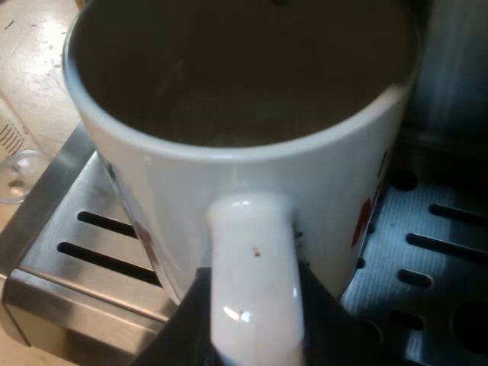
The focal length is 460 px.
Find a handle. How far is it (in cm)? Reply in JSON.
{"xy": [256, 316], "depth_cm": 7.9}
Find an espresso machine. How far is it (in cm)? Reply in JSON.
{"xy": [85, 300], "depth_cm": 18.9}
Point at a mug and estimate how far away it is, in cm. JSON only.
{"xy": [241, 120], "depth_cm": 16.5}
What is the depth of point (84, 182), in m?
0.22
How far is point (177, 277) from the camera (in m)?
0.14
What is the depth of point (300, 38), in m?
0.14
